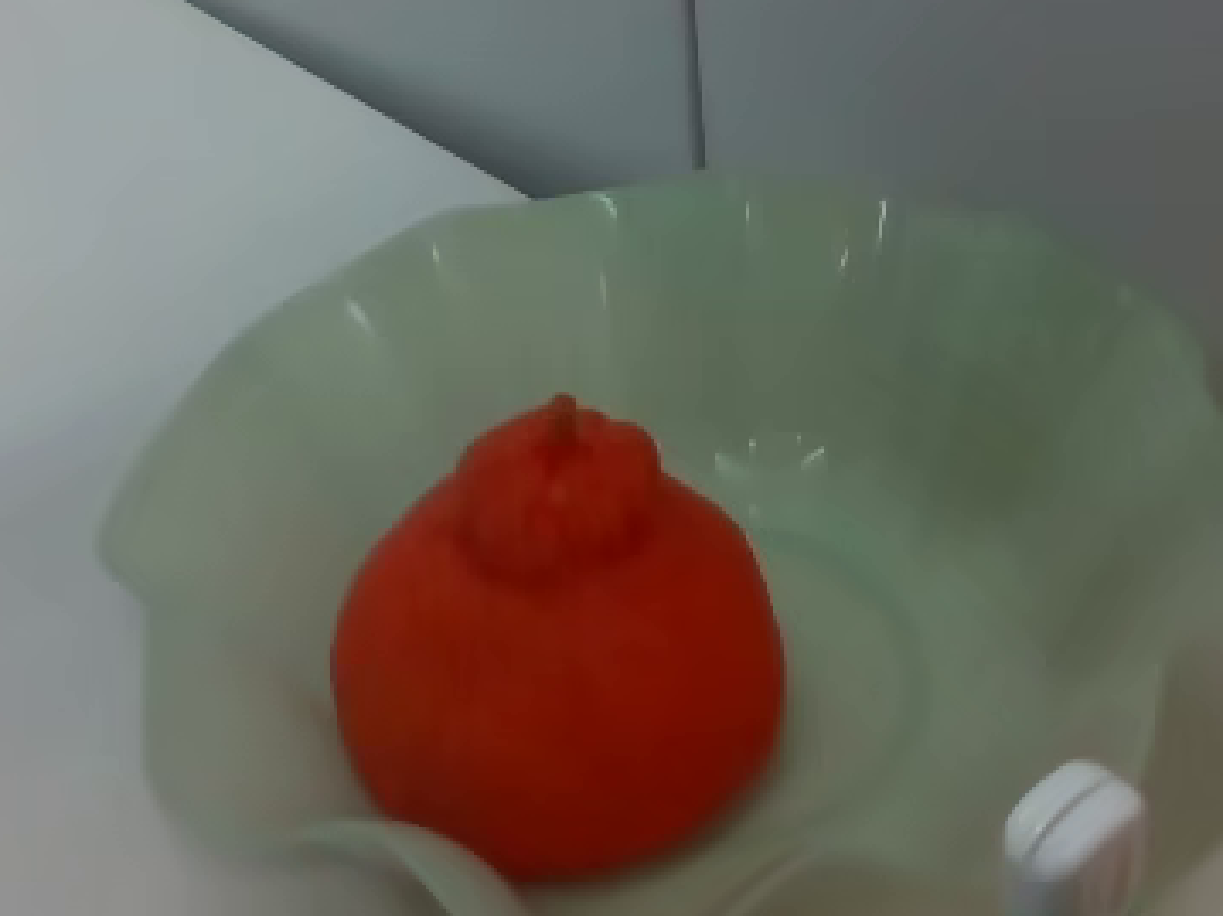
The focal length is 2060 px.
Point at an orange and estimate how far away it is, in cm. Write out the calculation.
Position in the image: (560, 662)
Opposite edges: (406, 513), (716, 823)
Span in the image = √((716 - 406)² + (823 - 513)²) = 438 px
Physical span ≈ 7.9 cm
Depth = focal length · physical span / span in the image = 2060 · 7.9 / 438 = 37.2 cm
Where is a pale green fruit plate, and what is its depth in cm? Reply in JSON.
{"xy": [1016, 389], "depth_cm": 43.5}
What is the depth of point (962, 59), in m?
0.454
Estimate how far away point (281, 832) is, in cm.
36.5
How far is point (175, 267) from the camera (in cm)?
57.0
